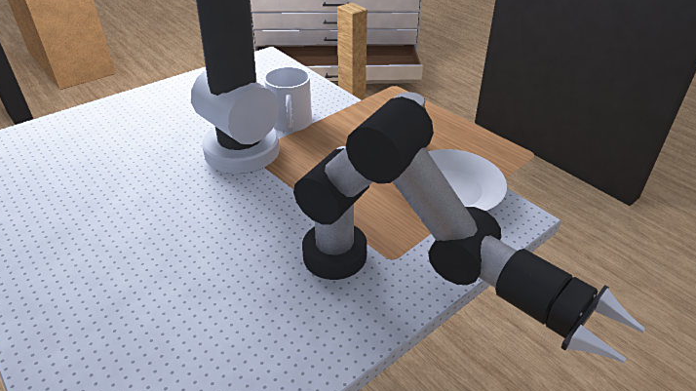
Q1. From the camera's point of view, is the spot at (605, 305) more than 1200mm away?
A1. no

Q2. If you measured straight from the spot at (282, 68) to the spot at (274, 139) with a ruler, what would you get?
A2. 179mm

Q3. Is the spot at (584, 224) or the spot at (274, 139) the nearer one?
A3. the spot at (274, 139)

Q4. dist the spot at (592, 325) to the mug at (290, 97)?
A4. 1221mm

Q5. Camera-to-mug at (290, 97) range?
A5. 1039mm

